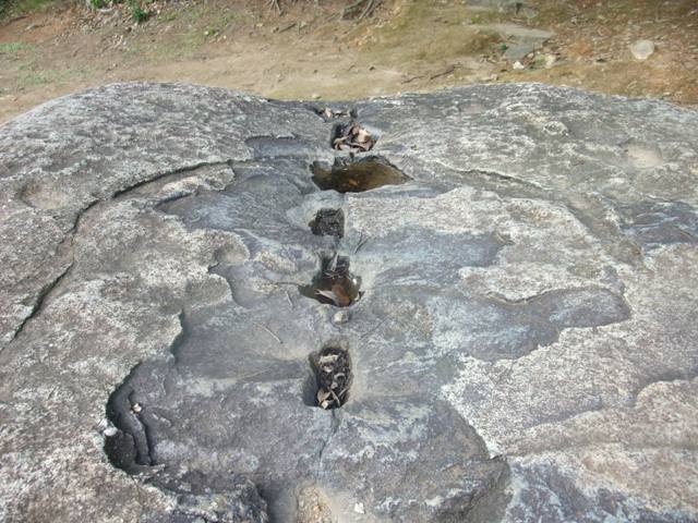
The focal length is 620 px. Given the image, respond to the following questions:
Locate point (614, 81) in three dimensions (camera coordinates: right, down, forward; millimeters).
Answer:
(2487, -1690, 5777)

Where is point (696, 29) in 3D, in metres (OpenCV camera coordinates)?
(3.45, -2.30, 6.12)

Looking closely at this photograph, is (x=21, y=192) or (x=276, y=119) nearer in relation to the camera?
(x=21, y=192)

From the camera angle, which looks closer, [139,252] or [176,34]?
[139,252]

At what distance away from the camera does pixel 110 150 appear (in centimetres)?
257

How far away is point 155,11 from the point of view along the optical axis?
8906 mm

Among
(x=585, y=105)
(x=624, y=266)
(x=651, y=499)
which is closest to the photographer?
(x=651, y=499)

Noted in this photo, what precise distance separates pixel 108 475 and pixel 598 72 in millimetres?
5927

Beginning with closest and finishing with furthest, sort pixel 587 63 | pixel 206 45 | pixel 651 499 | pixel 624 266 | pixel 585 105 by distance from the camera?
pixel 651 499, pixel 624 266, pixel 585 105, pixel 587 63, pixel 206 45

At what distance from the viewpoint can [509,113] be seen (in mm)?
2928

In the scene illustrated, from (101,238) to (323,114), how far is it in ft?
4.95

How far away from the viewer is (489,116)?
2945 mm

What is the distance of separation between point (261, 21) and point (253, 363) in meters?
7.81

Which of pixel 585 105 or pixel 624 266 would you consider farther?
pixel 585 105

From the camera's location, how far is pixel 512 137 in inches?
108

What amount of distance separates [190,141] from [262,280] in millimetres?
995

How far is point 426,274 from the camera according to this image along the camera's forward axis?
203cm

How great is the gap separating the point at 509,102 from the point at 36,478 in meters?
2.55

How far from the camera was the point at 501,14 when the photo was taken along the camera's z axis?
7.42 metres

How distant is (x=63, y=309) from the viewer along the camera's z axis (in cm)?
184

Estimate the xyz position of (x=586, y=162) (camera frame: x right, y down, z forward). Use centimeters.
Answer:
(98, -41, 254)

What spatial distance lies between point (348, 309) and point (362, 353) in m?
0.18

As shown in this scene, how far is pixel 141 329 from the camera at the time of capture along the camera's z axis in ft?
5.85
